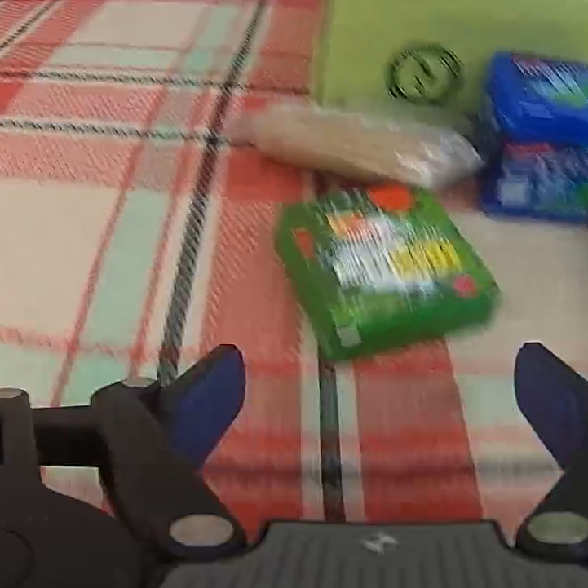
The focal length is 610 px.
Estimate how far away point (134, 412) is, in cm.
8.6
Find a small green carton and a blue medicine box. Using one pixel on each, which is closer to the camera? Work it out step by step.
Small green carton: pixel (381, 267), depth ≈ 19.3 cm
Blue medicine box: pixel (553, 130), depth ≈ 22.9 cm
Depths: 19.3 < 22.9
Answer: small green carton
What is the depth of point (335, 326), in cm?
17.7
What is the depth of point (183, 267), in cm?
20.6
